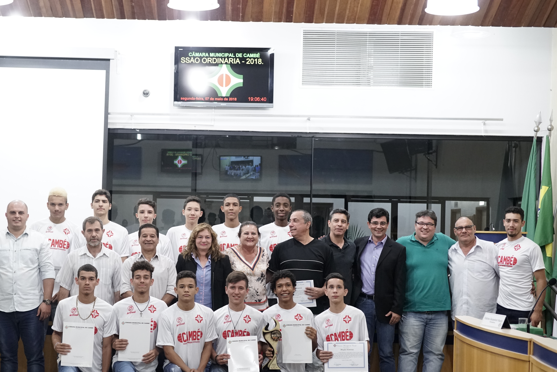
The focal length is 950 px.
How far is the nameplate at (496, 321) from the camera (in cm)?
629.0
